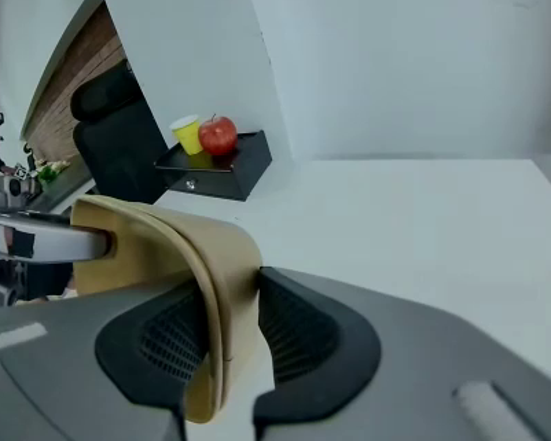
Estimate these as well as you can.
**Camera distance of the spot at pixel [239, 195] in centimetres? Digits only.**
37.7

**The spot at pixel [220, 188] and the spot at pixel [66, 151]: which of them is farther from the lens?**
spot at pixel [66, 151]

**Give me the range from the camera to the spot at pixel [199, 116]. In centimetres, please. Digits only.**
43.9

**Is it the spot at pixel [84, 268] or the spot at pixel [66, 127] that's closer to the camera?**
spot at pixel [84, 268]

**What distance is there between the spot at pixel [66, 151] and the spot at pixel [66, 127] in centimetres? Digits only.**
57.7

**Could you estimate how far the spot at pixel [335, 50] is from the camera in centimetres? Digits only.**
39.1

